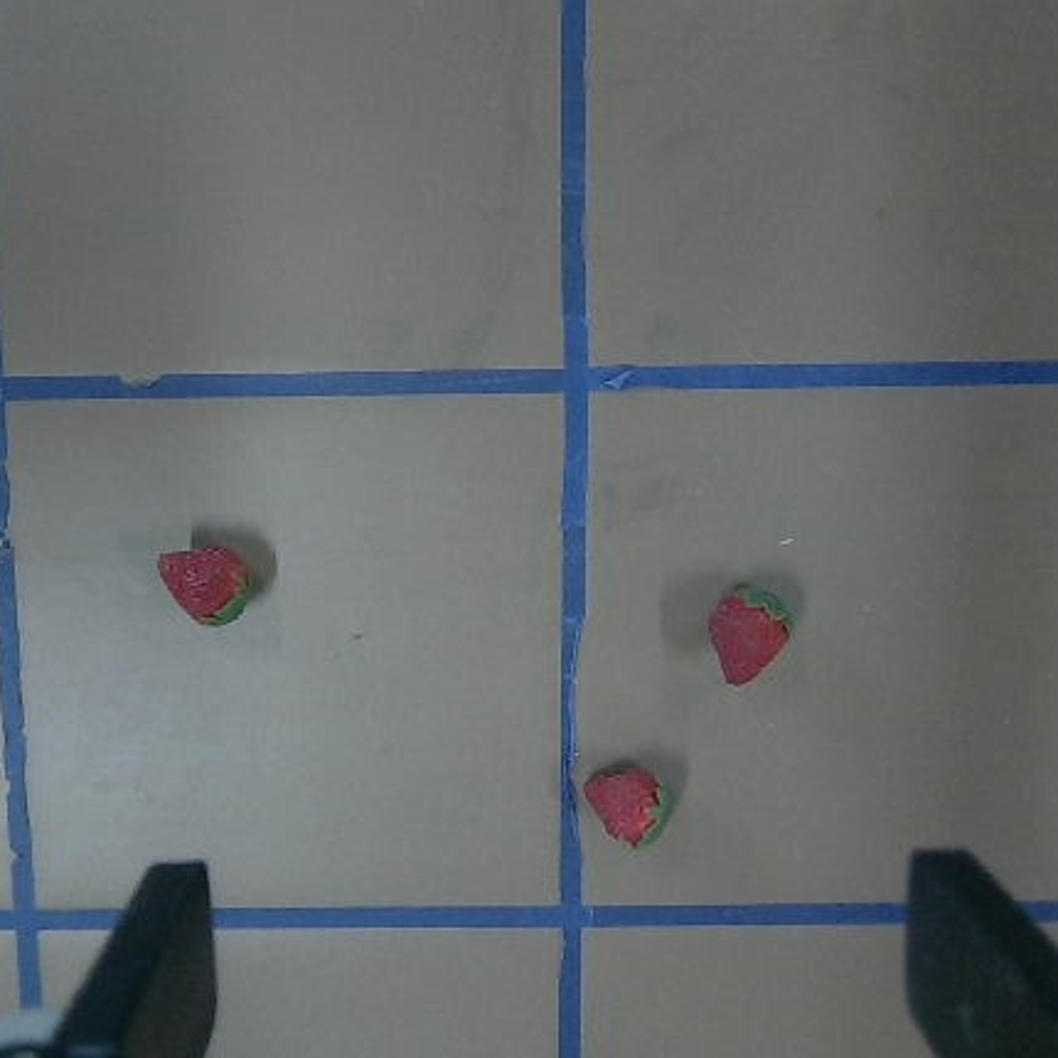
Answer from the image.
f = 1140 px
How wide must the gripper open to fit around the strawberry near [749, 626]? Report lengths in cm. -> About 3.4 centimetres.
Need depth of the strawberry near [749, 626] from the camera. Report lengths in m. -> Maybe 0.462 metres.
